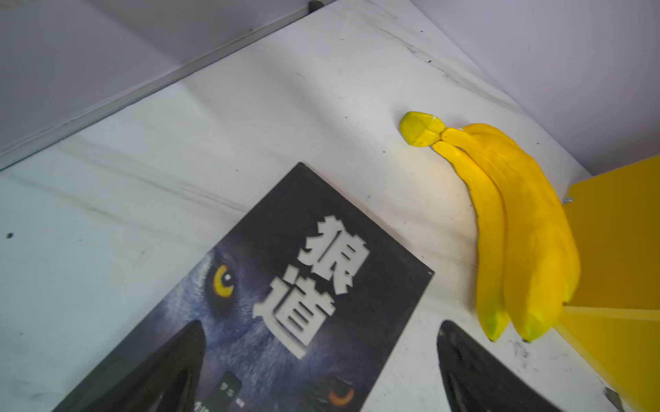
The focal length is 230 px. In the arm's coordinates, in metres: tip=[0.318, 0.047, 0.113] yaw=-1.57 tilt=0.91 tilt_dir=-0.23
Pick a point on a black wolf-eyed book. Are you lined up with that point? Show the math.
Black wolf-eyed book: at (285, 285)
Spot straight below the gripper: (293, 323)
Gap right in the picture ≈ -0.008 m
Gap up in the picture ≈ 0.024 m
Picture right, in the arm's axes = (cos(yaw), sin(yaw)) = (cos(-1.57), sin(-1.57)) = (0.001, -1.000)
Picture up, in the arm's axes = (-sin(yaw), cos(yaw)) = (1.000, 0.001)
Move = gap right · picture right + gap up · picture up = -0.008 · (0.001, -1.000) + 0.024 · (1.000, 0.001) = (0.024, 0.008) m
Target = tip + move = (0.318, 0.047) + (0.024, 0.008) = (0.342, 0.055) m
Distance to move = √(0.024² + 0.008²) = 0.025 m
Lined up (within 0.02 m)? 0.025 ≥ 0.02, so no
